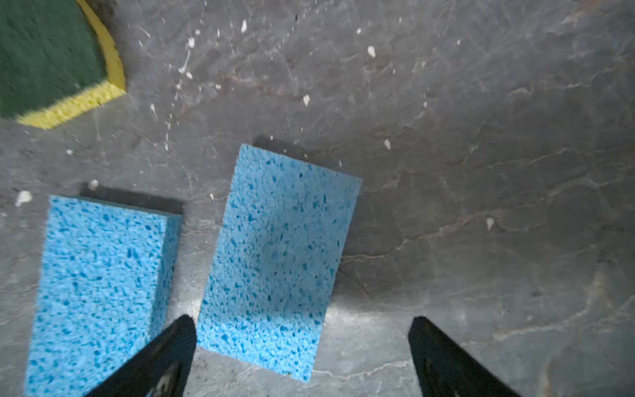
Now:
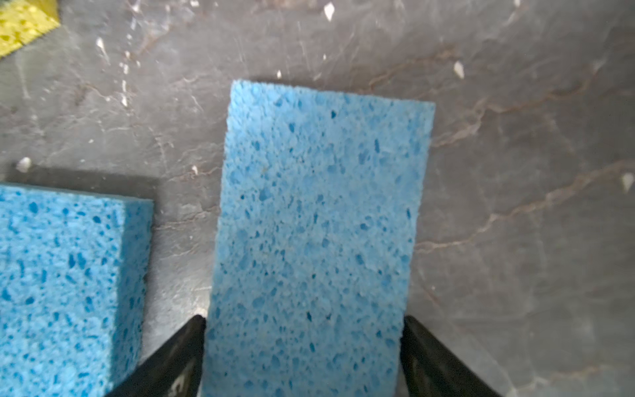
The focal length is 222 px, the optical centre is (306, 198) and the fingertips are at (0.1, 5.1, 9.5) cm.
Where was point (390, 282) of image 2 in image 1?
[321, 284]
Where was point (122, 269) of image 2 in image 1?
[161, 261]
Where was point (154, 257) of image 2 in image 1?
[180, 253]
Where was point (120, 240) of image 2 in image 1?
[162, 241]
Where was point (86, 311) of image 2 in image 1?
[137, 286]
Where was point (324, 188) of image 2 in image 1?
[289, 219]
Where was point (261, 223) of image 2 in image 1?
[246, 235]
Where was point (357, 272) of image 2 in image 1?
[302, 275]
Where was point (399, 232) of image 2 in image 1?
[331, 254]
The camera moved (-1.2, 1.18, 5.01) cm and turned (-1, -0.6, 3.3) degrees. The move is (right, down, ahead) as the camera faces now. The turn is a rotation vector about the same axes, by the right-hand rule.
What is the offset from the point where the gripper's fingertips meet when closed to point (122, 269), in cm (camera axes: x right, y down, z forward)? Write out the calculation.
Same point in image 1: (161, 261)
Lens distortion: small
Without the rotation = (161, 261) rotated by (1, 0.6, -3.3) degrees = (169, 264)
Disparity in x = 169 - 122 = 47 px
Pixels from centre = 169 - 306 = -137 px
Depth = (focal length * move right - pixels from centre * move ahead) / disparity = (222 * (-1.2) - (-137) * 5.01) / 47 = (-266.4 - (-686.37)) / 47 = 419.97 / 47 = 8.9 cm
Right of the camera ~ -7.4 cm
Down from the camera ~ 2.7 cm
Offset = (right, down, depth) - fingertips = (-7.4, 2.7, 8.9) - (0.1, 5.1, 9.5) = (-7.5, -2.4, -0.6) cm
Between the fingers? no
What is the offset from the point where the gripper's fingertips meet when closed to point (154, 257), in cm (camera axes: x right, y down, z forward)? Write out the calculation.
Same point in image 1: (180, 253)
Lens distortion: small
Without the rotation = (180, 253) rotated by (1, 0.6, -3.3) degrees = (187, 256)
Disparity in x = 187 - 154 = 33 px
Pixels from centre = 187 - 306 = -119 px
Depth = (focal length * move right - pixels from centre * move ahead) / disparity = (222 * (-1.2) - (-119) * 5.01) / 33 = (-266.4 - (-596.19)) / 33 = 329.79 / 33 = 10.0 cm
Right of the camera ~ -6.8 cm
Down from the camera ~ 2.4 cm
Offset = (right, down, depth) - fingertips = (-6.8, 2.4, 10.0) - (0.1, 5.1, 9.5) = (-6.9, -2.7, 0.5) cm
Between the fingers? no
